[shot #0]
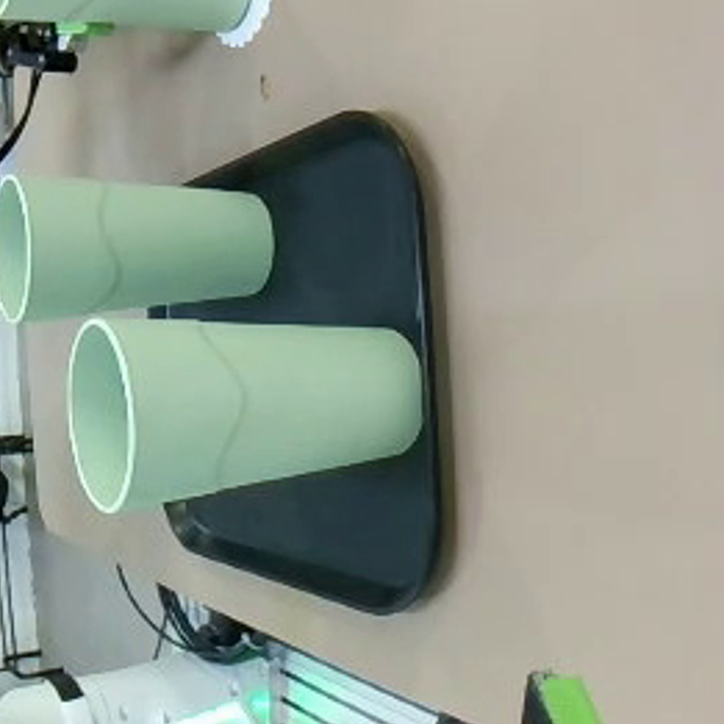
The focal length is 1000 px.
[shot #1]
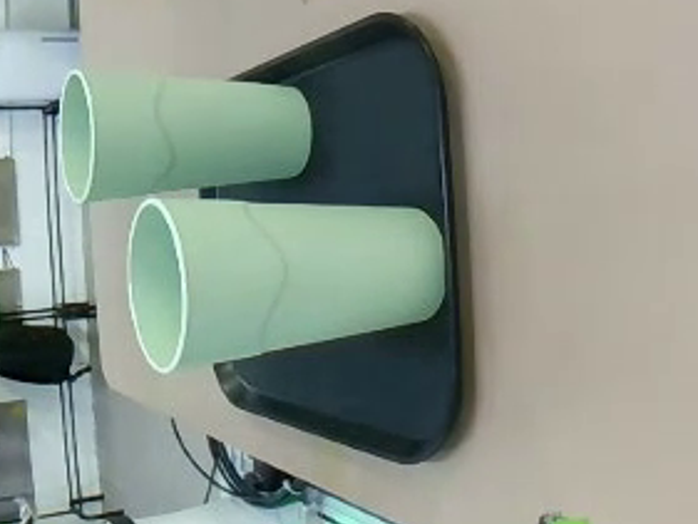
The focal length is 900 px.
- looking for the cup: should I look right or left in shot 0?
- left
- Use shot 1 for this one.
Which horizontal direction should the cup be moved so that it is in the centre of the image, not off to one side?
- right
